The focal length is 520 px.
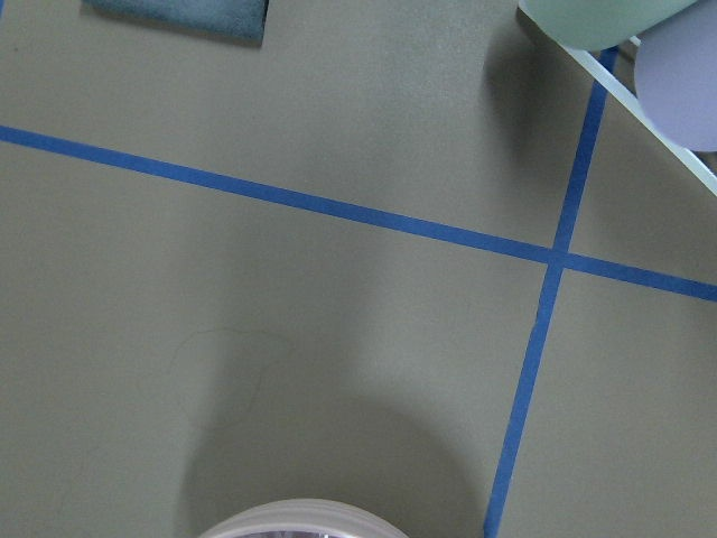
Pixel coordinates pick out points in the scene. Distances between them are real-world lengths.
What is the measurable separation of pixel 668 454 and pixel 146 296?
35.2 centimetres

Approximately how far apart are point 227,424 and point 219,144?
7.27 inches

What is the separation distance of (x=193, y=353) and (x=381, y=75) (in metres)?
0.219

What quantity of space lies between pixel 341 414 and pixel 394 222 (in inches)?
5.11

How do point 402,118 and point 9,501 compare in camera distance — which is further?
point 9,501

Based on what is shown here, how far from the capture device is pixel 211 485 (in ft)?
1.134

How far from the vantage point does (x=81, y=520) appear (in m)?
0.352

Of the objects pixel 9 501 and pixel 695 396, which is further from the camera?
pixel 9 501

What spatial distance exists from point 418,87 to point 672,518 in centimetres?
31.8

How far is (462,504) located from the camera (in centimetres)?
33.5

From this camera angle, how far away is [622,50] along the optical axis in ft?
1.047

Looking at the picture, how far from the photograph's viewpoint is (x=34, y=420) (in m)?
0.352

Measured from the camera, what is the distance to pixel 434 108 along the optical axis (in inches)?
12.94

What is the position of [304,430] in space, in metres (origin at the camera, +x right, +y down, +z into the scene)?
(-0.037, 0.108, 0.341)

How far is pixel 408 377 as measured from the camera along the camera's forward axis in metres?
0.335

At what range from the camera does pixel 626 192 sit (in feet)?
1.058

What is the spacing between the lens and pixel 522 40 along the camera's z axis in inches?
12.74

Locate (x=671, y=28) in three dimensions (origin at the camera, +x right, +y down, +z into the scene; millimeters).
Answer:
(142, -109, 235)

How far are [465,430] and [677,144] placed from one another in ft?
0.673

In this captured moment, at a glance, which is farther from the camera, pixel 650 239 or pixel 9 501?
pixel 9 501

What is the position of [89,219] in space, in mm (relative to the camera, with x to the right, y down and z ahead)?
(-181, -32, 345)
